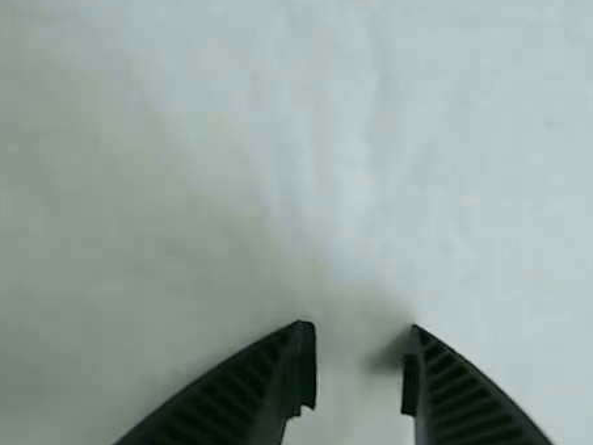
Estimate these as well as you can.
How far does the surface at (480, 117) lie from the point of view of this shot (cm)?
Somewhere near 11.2 centimeters.
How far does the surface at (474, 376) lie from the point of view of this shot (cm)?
Somewhere near 10.4 centimeters.
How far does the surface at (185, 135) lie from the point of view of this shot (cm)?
Somewhere near 11.3 centimeters.
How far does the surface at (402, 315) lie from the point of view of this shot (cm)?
Somewhere near 11.8 centimeters.
